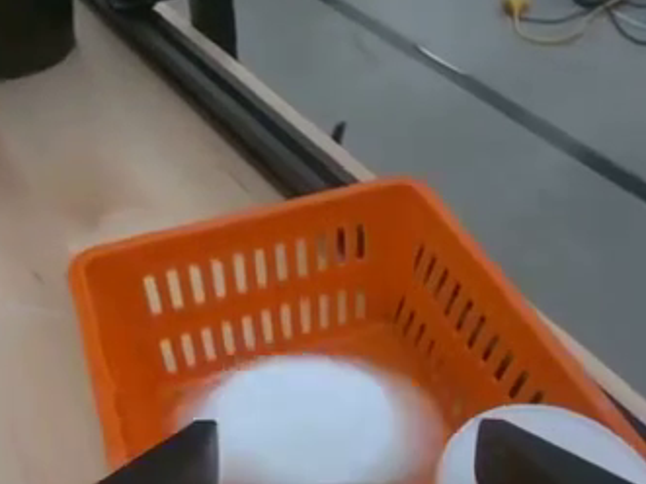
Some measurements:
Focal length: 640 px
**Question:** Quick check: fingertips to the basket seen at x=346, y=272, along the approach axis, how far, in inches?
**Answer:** 4.5 inches

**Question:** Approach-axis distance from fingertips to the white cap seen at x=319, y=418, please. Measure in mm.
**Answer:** 22 millimeters

